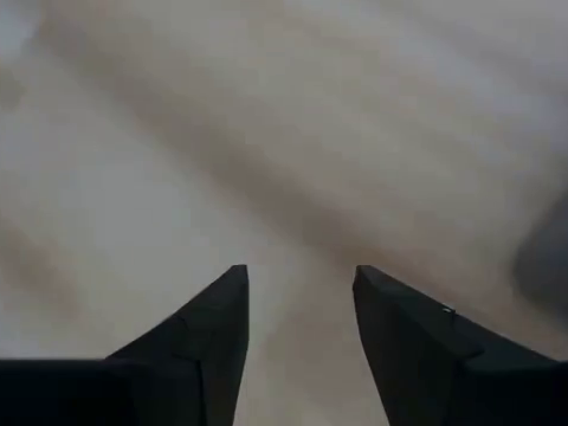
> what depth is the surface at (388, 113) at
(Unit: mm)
214 millimeters
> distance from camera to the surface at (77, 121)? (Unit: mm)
253 millimeters
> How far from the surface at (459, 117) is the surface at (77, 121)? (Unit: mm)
236 millimeters
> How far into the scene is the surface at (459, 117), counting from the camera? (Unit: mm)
206 millimeters
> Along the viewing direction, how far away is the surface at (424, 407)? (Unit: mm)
69 millimeters
